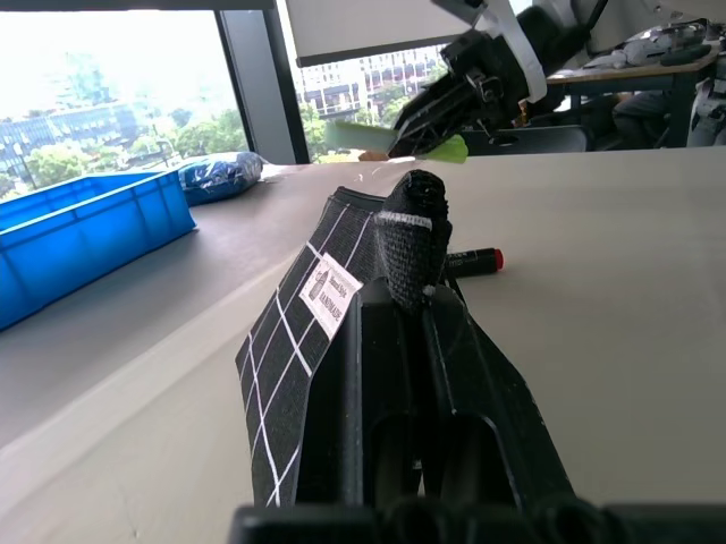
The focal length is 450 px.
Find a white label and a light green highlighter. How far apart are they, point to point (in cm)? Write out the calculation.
White label: at (329, 289), depth ≈ 17.2 cm
Light green highlighter: at (336, 135), depth ≈ 35.1 cm
Difference in the image plane ≈ 11.6 cm
Depth difference = 35.1 - 17.2 = 17.9 cm
Straight-line distance = sqrt(difference in the image plane^2 + depth difference^2) = sqrt(11.6^2 + 17.9^2) = 21.3 cm
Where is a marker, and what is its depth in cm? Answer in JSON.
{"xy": [478, 261], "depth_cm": 32.4}
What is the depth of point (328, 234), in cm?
19.4
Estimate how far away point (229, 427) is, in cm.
23.3
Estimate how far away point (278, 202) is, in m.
0.64
